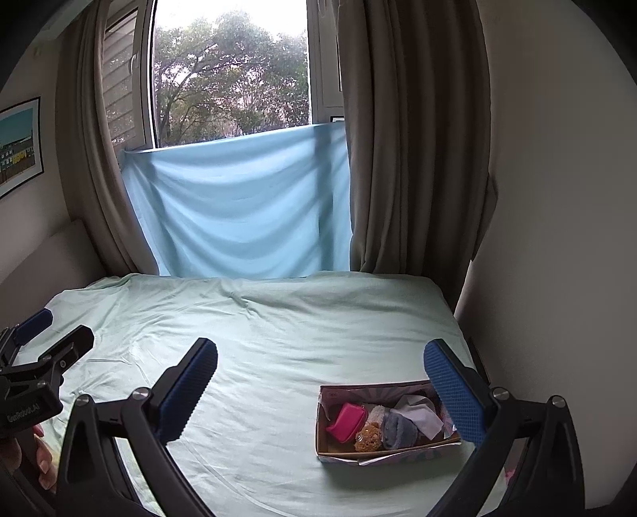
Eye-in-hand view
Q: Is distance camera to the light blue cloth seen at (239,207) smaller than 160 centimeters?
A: yes
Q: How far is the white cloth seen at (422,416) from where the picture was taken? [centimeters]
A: 45.5 centimeters.
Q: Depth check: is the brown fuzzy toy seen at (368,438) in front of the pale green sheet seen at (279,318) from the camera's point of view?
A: yes
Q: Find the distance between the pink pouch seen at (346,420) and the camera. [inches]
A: The camera is 18.8 inches from the pink pouch seen at (346,420).
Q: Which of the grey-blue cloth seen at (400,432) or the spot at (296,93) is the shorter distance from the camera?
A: The grey-blue cloth seen at (400,432) is closer to the camera.
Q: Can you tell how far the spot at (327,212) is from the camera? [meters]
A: I'd estimate 1.108 meters.
